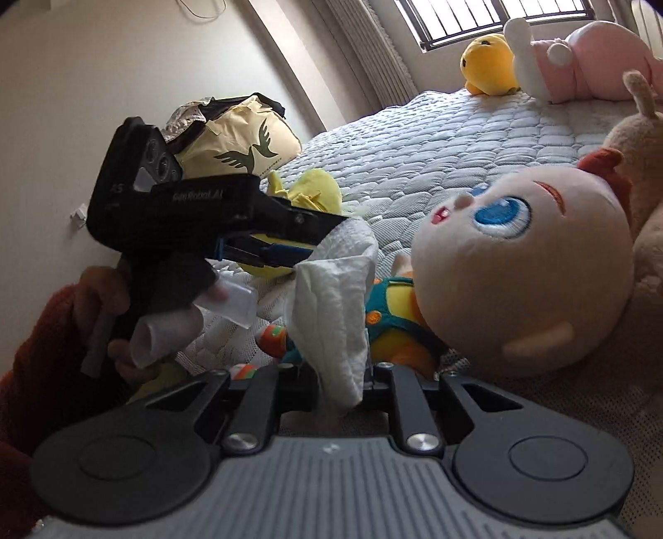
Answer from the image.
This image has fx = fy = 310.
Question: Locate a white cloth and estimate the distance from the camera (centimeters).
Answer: x=336, y=307, 9.8 cm

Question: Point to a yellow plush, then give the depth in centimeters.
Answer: x=489, y=66, 68.0 cm

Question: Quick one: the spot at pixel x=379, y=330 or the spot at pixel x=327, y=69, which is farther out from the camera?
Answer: the spot at pixel x=327, y=69

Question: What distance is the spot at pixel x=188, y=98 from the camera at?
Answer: 134.6 cm

